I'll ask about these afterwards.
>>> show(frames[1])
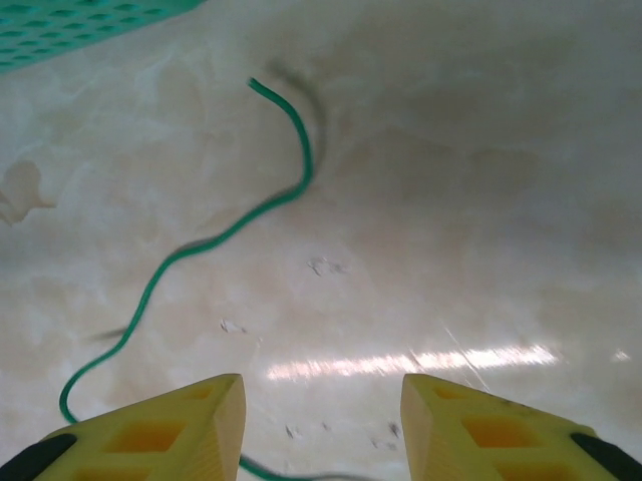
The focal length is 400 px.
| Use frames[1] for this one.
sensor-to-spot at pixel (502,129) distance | 12.3 cm |
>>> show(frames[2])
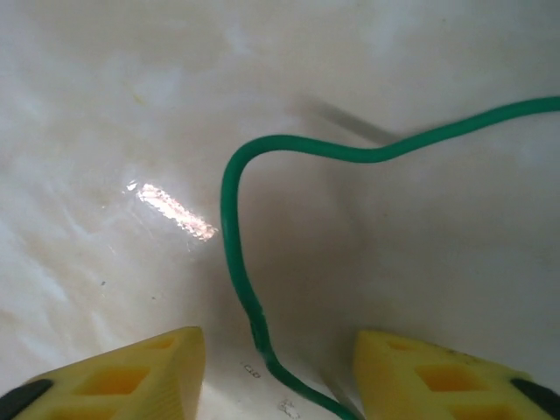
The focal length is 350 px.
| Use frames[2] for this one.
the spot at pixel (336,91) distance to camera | 7.8 cm |
